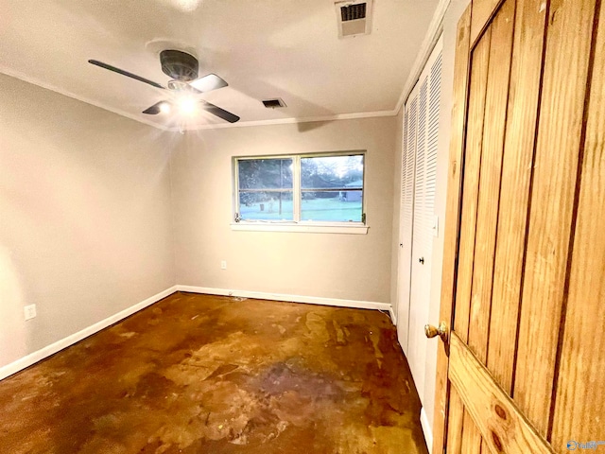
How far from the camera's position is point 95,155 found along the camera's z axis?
2.71 m

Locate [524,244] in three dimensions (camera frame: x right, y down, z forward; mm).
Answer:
(426, 34, 492)

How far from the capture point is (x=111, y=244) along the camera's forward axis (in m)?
2.90

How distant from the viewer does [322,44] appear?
1.72 m

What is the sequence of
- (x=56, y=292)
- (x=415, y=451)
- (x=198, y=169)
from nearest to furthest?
(x=415, y=451) < (x=56, y=292) < (x=198, y=169)

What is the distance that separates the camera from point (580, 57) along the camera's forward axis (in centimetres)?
37

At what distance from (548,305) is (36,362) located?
11.3 feet

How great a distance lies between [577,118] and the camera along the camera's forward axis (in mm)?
378

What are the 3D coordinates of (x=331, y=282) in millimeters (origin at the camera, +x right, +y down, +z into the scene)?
(380, 730, 3383)

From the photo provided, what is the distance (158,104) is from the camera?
2.20m

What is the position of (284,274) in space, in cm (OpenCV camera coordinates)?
(-25, 66, 354)

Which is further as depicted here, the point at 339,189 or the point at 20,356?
the point at 339,189

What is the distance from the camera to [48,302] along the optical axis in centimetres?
234

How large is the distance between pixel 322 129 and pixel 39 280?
3.23 m

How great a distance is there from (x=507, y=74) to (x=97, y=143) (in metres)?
3.45

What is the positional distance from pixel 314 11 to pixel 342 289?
2.83 m

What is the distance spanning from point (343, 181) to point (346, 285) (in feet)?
4.44

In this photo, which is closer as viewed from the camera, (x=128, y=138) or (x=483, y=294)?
(x=483, y=294)

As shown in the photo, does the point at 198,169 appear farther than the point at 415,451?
Yes

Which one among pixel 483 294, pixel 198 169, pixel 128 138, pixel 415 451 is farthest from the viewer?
pixel 198 169

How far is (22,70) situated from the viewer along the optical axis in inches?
80.1

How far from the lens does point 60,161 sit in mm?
2406

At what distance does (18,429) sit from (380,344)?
2664mm
